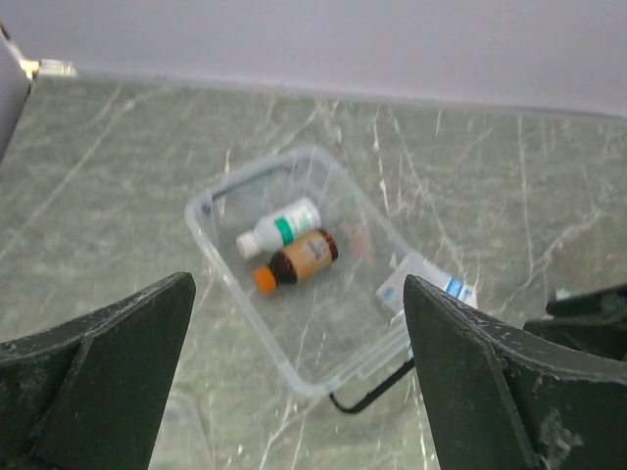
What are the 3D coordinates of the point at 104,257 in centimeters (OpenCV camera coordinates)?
(-24.3, 2.3, 44.5)

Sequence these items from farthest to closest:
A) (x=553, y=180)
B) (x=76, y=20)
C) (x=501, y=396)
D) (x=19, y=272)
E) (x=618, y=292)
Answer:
(x=553, y=180) → (x=76, y=20) → (x=19, y=272) → (x=618, y=292) → (x=501, y=396)

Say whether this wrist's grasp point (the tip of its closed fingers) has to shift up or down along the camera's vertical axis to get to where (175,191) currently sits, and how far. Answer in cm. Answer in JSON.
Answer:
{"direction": "up", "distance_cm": 7.9}

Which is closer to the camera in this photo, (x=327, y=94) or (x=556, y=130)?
(x=327, y=94)

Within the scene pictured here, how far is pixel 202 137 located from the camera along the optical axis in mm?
544

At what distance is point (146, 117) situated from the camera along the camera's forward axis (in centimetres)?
54.6

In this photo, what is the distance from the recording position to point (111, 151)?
51.1 cm

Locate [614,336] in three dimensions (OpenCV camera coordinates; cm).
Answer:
(23.5, 7.7, 29.5)

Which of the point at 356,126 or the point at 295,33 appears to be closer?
the point at 295,33

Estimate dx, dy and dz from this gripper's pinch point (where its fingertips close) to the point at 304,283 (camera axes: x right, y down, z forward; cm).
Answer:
(-1.1, 3.7, 31.8)

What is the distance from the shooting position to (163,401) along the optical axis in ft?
0.400

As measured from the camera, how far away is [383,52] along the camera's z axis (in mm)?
575

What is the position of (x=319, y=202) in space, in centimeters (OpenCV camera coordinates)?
(0.9, -4.3, 46.6)

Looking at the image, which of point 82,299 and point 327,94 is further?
point 327,94

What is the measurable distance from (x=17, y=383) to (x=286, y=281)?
0.374 m

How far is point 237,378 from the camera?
40.7 centimetres

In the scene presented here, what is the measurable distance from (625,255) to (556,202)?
0.396ft

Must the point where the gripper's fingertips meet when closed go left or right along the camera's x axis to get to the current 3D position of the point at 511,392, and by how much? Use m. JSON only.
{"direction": "right", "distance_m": 0.035}

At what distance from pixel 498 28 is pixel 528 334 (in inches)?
23.73

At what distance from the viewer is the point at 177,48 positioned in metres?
0.555

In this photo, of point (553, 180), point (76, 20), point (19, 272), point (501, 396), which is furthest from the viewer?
point (553, 180)

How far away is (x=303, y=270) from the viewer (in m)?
0.434

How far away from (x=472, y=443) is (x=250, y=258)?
0.402 m

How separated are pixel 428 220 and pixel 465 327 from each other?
18.31 inches

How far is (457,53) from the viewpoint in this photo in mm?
583

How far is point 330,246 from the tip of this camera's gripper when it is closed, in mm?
298

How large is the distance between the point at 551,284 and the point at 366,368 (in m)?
0.352
